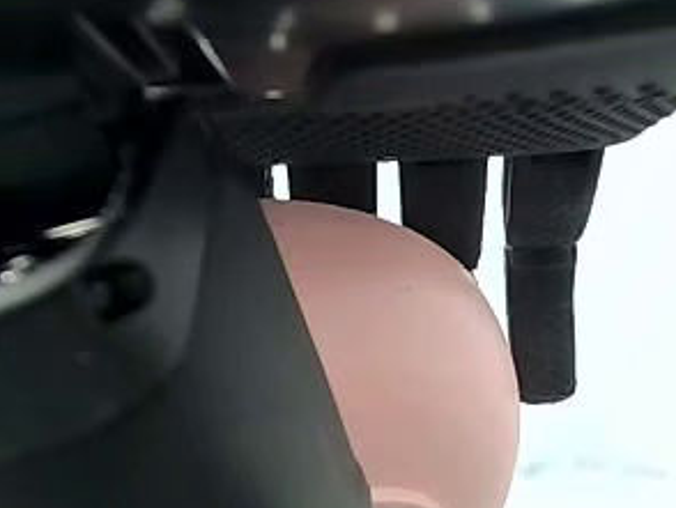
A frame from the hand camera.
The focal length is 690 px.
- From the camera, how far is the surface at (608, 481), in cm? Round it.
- 42 centimeters
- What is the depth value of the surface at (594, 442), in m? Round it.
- 0.43 meters
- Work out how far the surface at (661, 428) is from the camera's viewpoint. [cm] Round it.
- 41 centimeters
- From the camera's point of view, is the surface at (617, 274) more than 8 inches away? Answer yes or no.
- yes
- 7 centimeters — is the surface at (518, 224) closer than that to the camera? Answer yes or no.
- no
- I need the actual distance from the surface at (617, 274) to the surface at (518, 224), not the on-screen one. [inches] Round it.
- 14 inches
